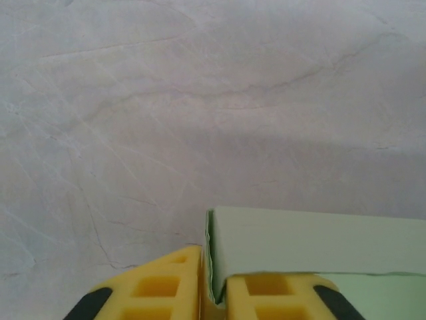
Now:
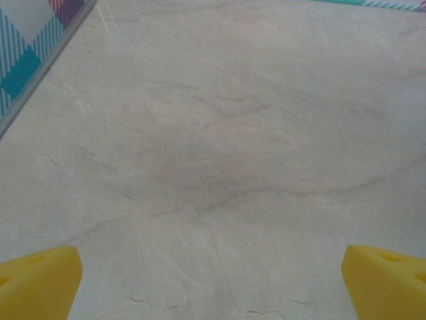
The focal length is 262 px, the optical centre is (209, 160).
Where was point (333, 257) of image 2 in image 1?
[251, 179]
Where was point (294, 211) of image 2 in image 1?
[198, 120]
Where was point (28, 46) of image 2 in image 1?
out of view
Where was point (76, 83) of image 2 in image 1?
out of view
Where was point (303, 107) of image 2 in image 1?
out of view
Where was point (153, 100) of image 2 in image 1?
out of view
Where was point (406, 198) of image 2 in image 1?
[351, 93]
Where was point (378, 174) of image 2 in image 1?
[317, 62]
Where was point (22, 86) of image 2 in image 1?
out of view
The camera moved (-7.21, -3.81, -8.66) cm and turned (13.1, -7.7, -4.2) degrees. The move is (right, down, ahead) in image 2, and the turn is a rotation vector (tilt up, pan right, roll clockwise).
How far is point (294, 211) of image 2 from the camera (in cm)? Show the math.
Match in image 1: (198, 120)
Lens distortion: small
With the camera's turn undone = (198, 120) rotated by (-13.1, 7.7, 4.2) degrees = (234, 181)
Parallax in x = 234 - 294 = -60 px
Pixels from centre = 234 - 209 = 25 px
Depth = (focal length * move right - pixels from centre * move ahead) / parallax = (262 * (-7.21) - 25 * (-8.66)) / (-60) = (-1889.02 - (-216.5)) / (-60) = -1672.52 / (-60) = 27.9 cm
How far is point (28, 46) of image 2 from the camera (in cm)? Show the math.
Match in image 1: out of view, so can't triangulate
Estimated depth ~ 42.9 cm
